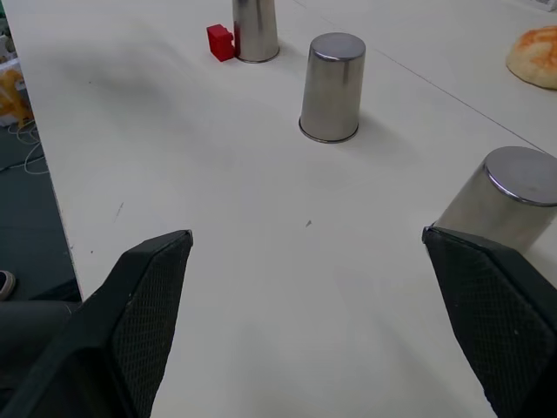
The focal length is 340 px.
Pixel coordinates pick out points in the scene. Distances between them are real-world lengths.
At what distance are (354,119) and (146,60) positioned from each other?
0.27m

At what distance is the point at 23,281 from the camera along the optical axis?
3.238 feet

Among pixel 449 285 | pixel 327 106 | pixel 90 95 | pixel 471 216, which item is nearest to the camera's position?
pixel 449 285

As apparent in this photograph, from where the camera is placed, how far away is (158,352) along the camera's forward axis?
74mm

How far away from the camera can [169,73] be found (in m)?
0.40

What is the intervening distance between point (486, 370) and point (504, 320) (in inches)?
0.53

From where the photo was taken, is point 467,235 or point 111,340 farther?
point 467,235

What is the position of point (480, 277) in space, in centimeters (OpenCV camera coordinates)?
(4.6, 1.5, 7.6)

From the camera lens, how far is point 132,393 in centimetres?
6.2

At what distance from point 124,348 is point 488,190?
0.648ft

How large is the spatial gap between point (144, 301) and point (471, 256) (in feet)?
0.24

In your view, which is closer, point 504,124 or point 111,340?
point 111,340

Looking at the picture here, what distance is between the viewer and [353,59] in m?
0.27

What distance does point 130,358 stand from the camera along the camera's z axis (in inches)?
2.44

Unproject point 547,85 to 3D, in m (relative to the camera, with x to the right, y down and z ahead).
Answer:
(0.298, -0.134, 0.370)

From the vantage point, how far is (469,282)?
0.262ft

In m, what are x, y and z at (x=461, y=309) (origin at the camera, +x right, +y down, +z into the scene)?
(0.046, 0.025, 0.083)

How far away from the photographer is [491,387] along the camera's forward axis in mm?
71

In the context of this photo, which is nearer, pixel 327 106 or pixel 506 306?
pixel 506 306

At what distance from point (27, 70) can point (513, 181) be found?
0.51m

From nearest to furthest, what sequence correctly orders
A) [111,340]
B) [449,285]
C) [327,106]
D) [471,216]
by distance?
[111,340] → [449,285] → [471,216] → [327,106]

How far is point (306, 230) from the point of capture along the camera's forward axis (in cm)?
25.5
